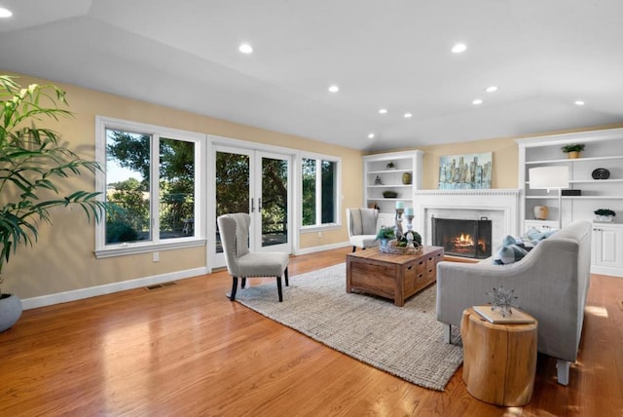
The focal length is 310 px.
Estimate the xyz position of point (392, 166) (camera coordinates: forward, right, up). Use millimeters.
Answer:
(7441, 1962, 1022)

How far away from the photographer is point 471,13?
8.19 ft

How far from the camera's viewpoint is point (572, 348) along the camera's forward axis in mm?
1853

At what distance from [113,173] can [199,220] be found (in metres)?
1.30

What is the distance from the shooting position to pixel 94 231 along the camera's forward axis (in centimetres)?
364

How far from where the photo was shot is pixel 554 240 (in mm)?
1892

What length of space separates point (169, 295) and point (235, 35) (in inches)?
116

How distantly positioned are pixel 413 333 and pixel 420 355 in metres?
0.36

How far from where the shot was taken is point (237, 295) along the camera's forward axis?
12.0 ft

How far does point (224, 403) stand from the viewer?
1.76m

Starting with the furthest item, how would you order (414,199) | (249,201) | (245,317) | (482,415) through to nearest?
(414,199)
(249,201)
(245,317)
(482,415)

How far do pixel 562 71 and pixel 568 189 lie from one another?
2.55 metres

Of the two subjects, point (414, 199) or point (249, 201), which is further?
point (414, 199)

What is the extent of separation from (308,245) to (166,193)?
3.01 meters

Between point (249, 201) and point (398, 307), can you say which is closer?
point (398, 307)

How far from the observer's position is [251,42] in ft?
9.86

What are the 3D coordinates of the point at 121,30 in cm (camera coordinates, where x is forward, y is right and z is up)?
(287, -177, 165)

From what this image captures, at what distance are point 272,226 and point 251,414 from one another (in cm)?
427

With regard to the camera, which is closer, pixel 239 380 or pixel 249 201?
pixel 239 380

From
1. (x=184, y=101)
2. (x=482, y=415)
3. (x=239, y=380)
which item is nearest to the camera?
(x=482, y=415)

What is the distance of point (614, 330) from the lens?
2730 mm

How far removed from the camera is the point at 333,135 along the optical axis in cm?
662

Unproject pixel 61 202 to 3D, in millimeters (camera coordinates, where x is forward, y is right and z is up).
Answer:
(2893, -2342, 59)
